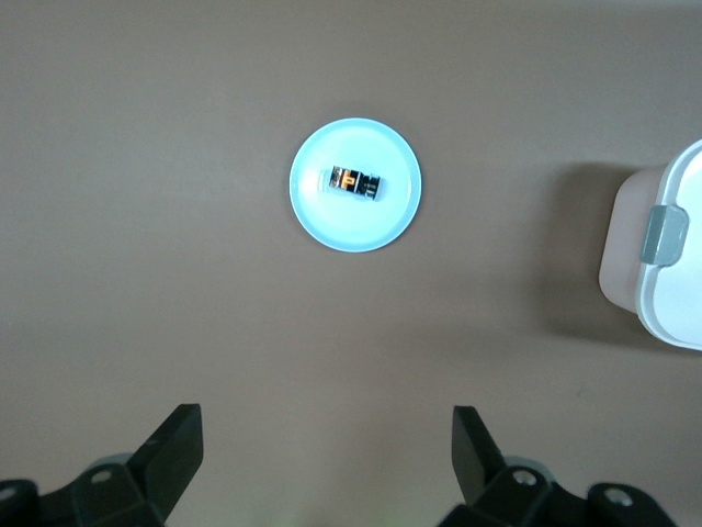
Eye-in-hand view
What's the distance to pixel <380, 331> from the camera position? Report lengths in millimeters. Roughly is fine.
639
How much distance separates the camera from pixel <237, 67>? Report lengths in millimeters. Roughly is fine.
599
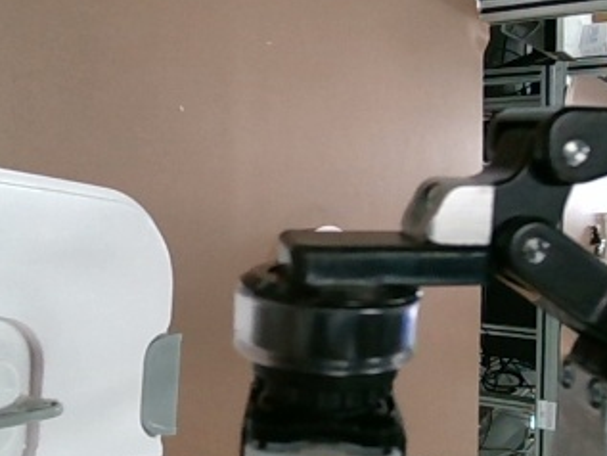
What's the distance to pixel <123, 286> from the camera position? Report lengths in millimeters. Roughly is fine.
442
How much distance separates the camera from pixel <322, 395>? Report lengths in millimeters. Roughly is fine.
127
